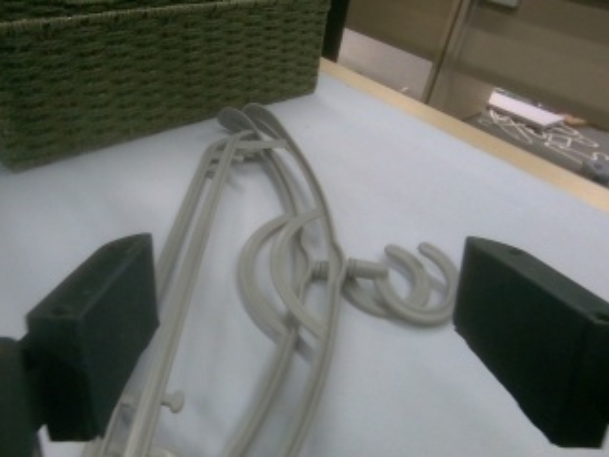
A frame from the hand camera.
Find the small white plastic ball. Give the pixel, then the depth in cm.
I can't find the small white plastic ball in this picture.
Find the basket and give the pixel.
(122, 65)
